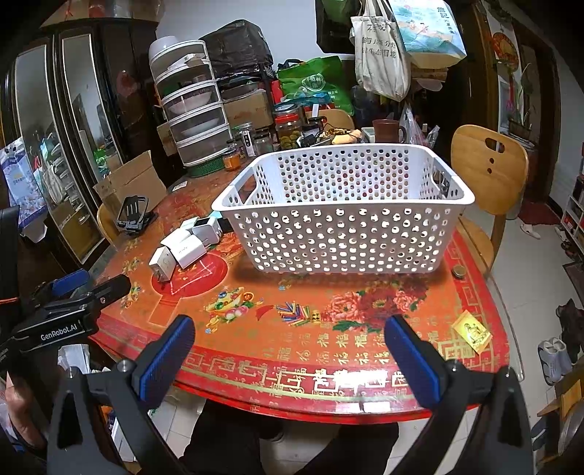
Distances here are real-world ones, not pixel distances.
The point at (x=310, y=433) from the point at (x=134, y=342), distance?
68.3 cm
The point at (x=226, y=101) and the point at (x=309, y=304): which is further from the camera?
The point at (x=226, y=101)
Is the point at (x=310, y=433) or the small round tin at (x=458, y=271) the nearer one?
The small round tin at (x=458, y=271)
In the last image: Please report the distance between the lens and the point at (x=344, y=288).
28.9 cm
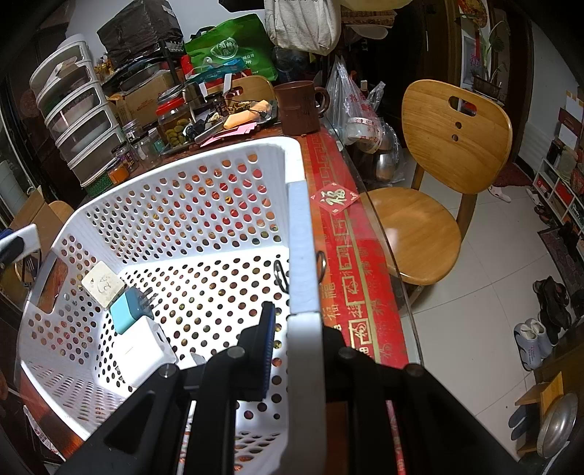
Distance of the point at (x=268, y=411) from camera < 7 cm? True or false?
False
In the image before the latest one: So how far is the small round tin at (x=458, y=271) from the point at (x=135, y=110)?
164.0 cm
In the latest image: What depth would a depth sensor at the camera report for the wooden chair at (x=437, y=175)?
63.5 cm
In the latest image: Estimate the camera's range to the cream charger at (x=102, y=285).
21.0 cm
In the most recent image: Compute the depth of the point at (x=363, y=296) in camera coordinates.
20.3 cm
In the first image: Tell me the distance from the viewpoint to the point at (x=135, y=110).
93.7 cm
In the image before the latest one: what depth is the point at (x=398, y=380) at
18.1 cm
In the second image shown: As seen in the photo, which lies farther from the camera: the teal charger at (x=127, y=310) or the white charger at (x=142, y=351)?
The teal charger
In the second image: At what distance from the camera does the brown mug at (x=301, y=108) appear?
39.7 cm
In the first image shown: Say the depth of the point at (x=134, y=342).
27.9 cm
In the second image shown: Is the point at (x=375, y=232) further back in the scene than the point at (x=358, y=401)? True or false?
True
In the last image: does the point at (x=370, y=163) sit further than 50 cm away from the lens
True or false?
True
